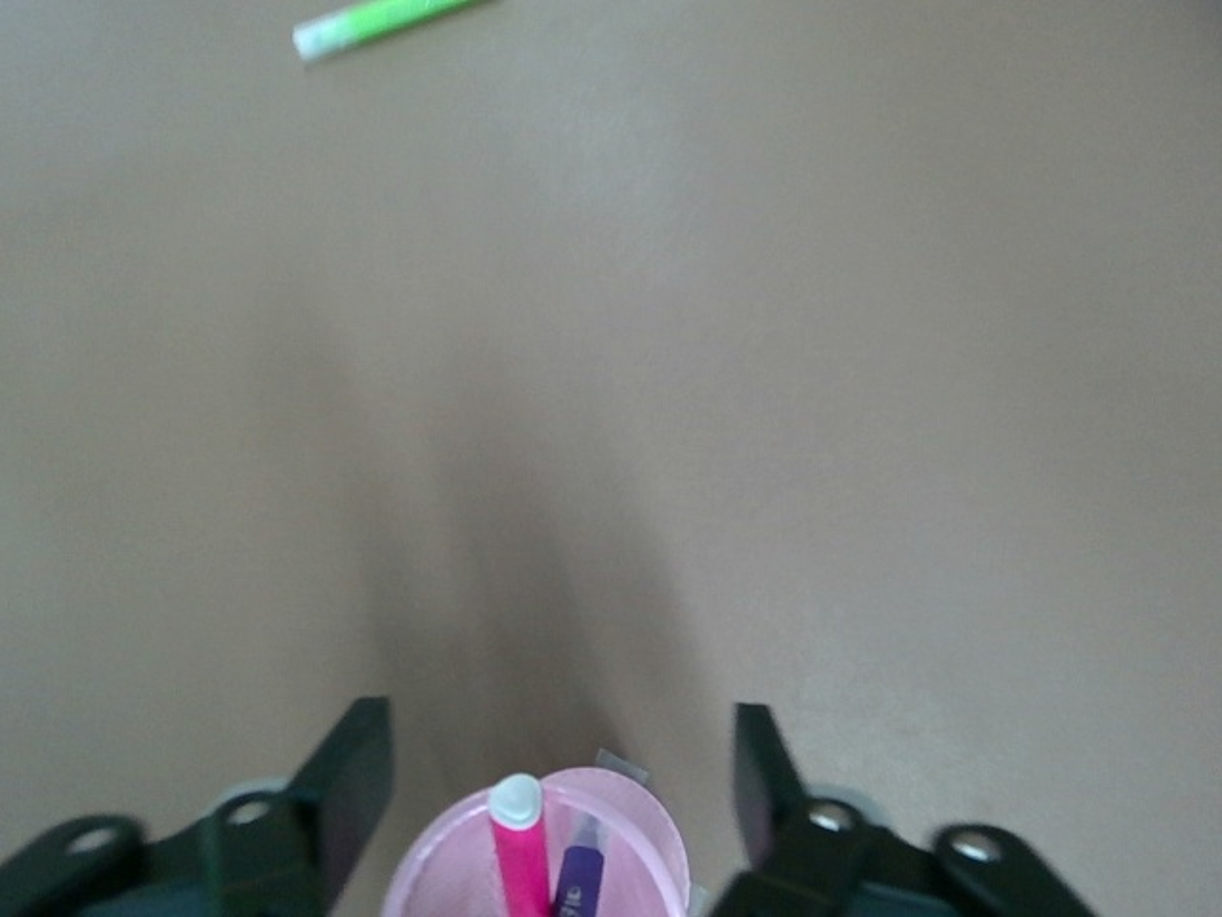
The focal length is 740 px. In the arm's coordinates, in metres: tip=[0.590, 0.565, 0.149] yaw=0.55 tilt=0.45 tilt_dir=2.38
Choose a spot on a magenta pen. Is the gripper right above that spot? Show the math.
Magenta pen: at (516, 801)
Going straight down, the gripper lands at: (634, 717)
Offset right in the picture ≈ -0.012 m
Offset up in the picture ≈ -0.015 m
Picture right, in the arm's axes = (cos(yaw), sin(yaw)) = (cos(0.55), sin(0.55)) = (0.853, 0.523)
Picture up, in the arm's axes = (-sin(yaw), cos(yaw)) = (-0.523, 0.853)
Move = offset right × picture right + offset up × picture up = -0.012 × (0.853, 0.523) + (-0.015) × (-0.523, 0.853) = (-0.002, -0.019) m
Goal = tip + move = (0.590, 0.565) + (-0.002, -0.019) = (0.588, 0.546) m
Length of the move = √((-0.002)² + (-0.019)²) = 0.019 m
Lined up (within 0.02 m)? 0.019 < 0.02, so yes
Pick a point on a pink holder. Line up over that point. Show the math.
Pink holder: at (447, 877)
Going straight down, the gripper lands at: (634, 717)
Offset right in the picture ≈ -0.046 m
Offset up in the picture ≈ -0.041 m
Picture right, in the arm's axes = (cos(yaw), sin(yaw)) = (cos(0.55), sin(0.55)) = (0.853, 0.523)
Picture up, in the arm's axes = (-sin(yaw), cos(yaw)) = (-0.523, 0.853)
Move = offset right × picture right + offset up × picture up = -0.046 × (0.853, 0.523) + (-0.041) × (-0.523, 0.853) = (-0.018, -0.059) m
Goal = tip + move = (0.590, 0.565) + (-0.018, -0.059) = (0.572, 0.506) m
Length of the move = √((-0.018)² + (-0.059)²) = 0.062 m
Lined up to begin with (within 0.02 m)? 0.062 ≥ 0.02, so no
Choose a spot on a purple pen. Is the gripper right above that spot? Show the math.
Purple pen: at (579, 883)
Going straight down, the gripper lands at: (634, 717)
Offset right in the picture ≈ -0.007 m
Offset up in the picture ≈ -0.042 m
Picture right, in the arm's axes = (cos(yaw), sin(yaw)) = (cos(0.55), sin(0.55)) = (0.853, 0.523)
Picture up, in the arm's axes = (-sin(yaw), cos(yaw)) = (-0.523, 0.853)
Move = offset right × picture right + offset up × picture up = -0.007 × (0.853, 0.523) + (-0.042) × (-0.523, 0.853) = (0.016, -0.039) m
Goal = tip + move = (0.590, 0.565) + (0.016, -0.039) = (0.606, 0.526) m
Length of the move = √(0.016² + (-0.039)²) = 0.042 m
Lined up (within 0.02 m)? 0.042 ≥ 0.02, so no
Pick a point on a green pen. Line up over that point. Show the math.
Green pen: at (354, 33)
Going straight down, the gripper lands at: (634, 717)
Offset right in the picture ≈ -0.154 m
Offset up in the picture ≈ 0.384 m
Picture right, in the arm's axes = (cos(yaw), sin(yaw)) = (cos(0.55), sin(0.55)) = (0.853, 0.523)
Picture up, in the arm's axes = (-sin(yaw), cos(yaw)) = (-0.523, 0.853)
Move = offset right × picture right + offset up × picture up = -0.154 × (0.853, 0.523) + 0.384 × (-0.523, 0.853) = (-0.332, 0.247) m
Goal = tip + move = (0.590, 0.565) + (-0.332, 0.247) = (0.258, 0.812) m
Length of the move = √((-0.332)² + 0.247²) = 0.414 m
Lined up to begin with (within 0.02 m)? 0.414 ≥ 0.02, so no
